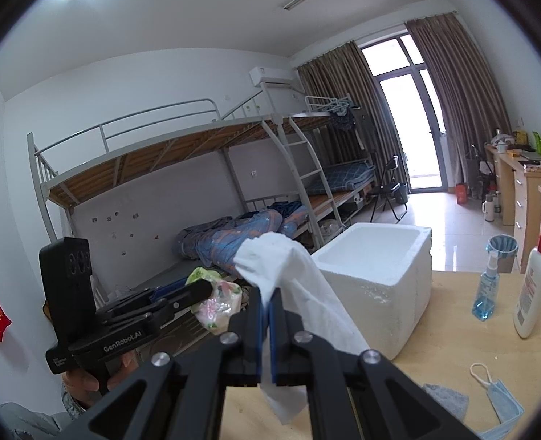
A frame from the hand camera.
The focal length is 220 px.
- How far off is the spot at (401, 200) from whoever took this picture? In feet, please.
- 9.3 ft
- Say the depth of the spot at (430, 176). In feet, please.
- 9.5 ft
- Using depth, how far is the spot at (226, 138) from the spot at (204, 85)? In feet, please.
- 3.6 ft
- Find the real distance, not the image one, between the spot at (296, 155) and the spot at (268, 221). In feet, please.
- 7.1 ft
- Say which is more distant from the camera: the spot at (296, 155) or the spot at (78, 257).
- the spot at (296, 155)
- Say the depth of the spot at (268, 221). In feet, please.
- 5.5 ft
- Tell me the distance from the viewpoint to the spot at (226, 138). In feet, please.
- 7.1 ft
- the camera and the spot at (204, 85) more than 14 ft apart? Return a boolean.
- false
